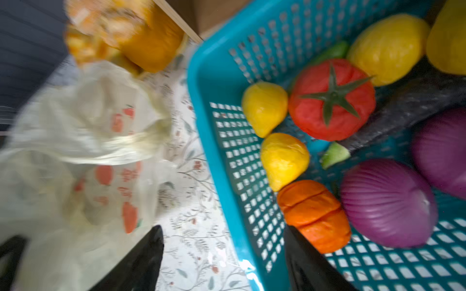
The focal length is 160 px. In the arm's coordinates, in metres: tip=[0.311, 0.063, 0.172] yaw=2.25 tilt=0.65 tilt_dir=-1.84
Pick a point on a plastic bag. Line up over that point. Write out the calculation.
Plastic bag: pixel (73, 134)
Going straight down, the gripper lands at: (258, 193)
Offset right in the picture ≈ -0.156 m
Offset up in the picture ≈ 0.060 m
Picture right, in the arm's axes = (cos(yaw), sin(yaw)) = (cos(2.25), sin(2.25)) = (-0.628, 0.778)
Picture up, in the arm's axes = (-sin(yaw), cos(yaw)) = (-0.778, -0.628)
Move = offset right · picture right + offset up · picture up = -0.156 · (-0.628, 0.778) + 0.060 · (-0.778, -0.628) = (0.051, -0.159) m
New position = tip + move = (0.311, 0.063) + (0.051, -0.159) = (0.362, -0.096) m
Length of the move = √(0.051² + (-0.159)²) = 0.167 m
Lined up already (within 0.02 m)? 0.167 ≥ 0.02, so no
